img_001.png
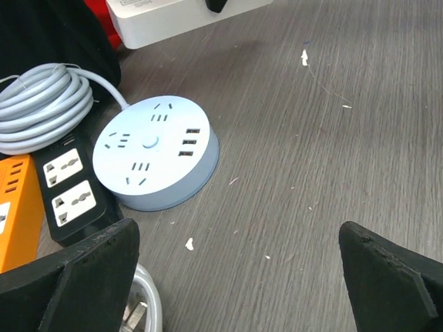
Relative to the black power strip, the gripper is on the right.
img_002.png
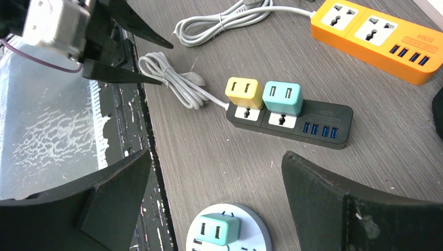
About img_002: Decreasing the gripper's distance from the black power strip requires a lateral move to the right.
